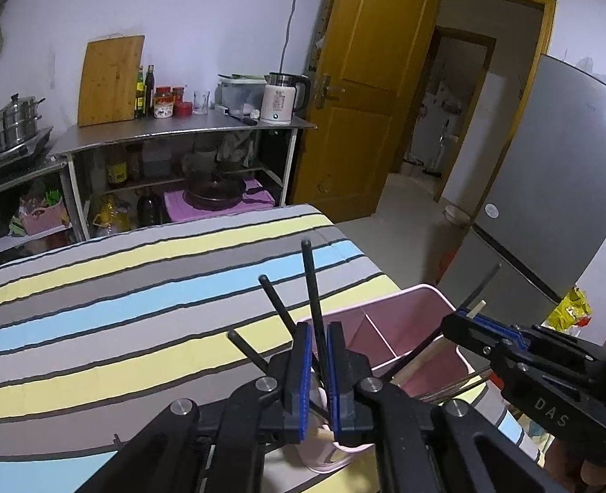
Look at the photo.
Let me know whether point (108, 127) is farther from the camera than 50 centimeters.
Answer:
yep
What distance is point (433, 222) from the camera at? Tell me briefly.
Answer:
The picture puts point (433, 222) at a depth of 235.3 centimeters.
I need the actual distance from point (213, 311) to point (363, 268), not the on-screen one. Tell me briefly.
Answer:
From point (213, 311) to point (363, 268) it is 25.9 centimeters.
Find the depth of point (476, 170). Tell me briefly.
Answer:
From the lens, point (476, 170) is about 235.6 centimeters away.
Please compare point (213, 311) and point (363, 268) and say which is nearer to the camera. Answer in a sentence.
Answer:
In this photo, of point (213, 311) and point (363, 268), the one closer to the camera is point (213, 311).
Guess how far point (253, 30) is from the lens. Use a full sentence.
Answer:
The distance from the camera to point (253, 30) comes out to 115.9 centimeters.
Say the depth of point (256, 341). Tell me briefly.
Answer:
Measured from the camera, point (256, 341) is 32.1 centimeters away.
